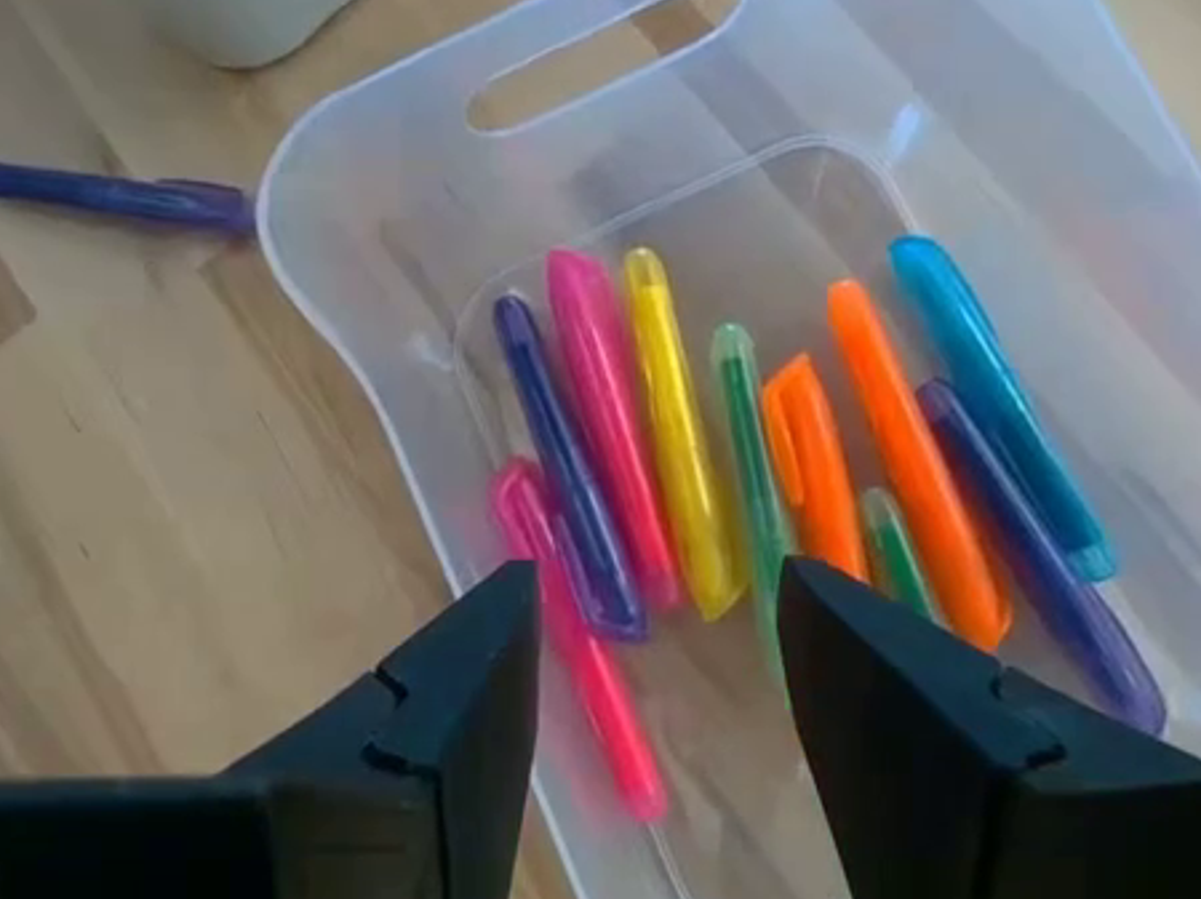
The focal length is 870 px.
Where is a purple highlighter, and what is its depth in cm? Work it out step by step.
Position in the image: (615, 614)
Edge pixels: (517, 297), (623, 638)
Apparent size = sqrt((623 - 517)**2 + (638 - 297)**2) = 357 px
Real size ~ 8.7 cm
Depth = focal length * real size / apparent size = 870 * 8.7 / 357 = 21.2 cm
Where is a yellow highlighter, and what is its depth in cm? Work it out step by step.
Position in the image: (711, 566)
Edge pixels: (630, 251), (722, 615)
Apparent size = sqrt((722 - 630)**2 + (615 - 251)**2) = 375 px
Real size ~ 9.1 cm
Depth = focal length * real size / apparent size = 870 * 9.1 / 375 = 21.1 cm
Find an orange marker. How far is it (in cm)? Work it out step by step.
Position in the image: (978, 612)
Edge pixels: (833, 288), (993, 646)
Apparent size = sqrt((993 - 833)**2 + (646 - 288)**2) = 392 px
Real size ~ 8.8 cm
Depth = focal length * real size / apparent size = 870 * 8.8 / 392 = 19.5 cm
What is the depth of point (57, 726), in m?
0.222
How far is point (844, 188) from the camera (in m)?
0.215
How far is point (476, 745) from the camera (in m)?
0.070
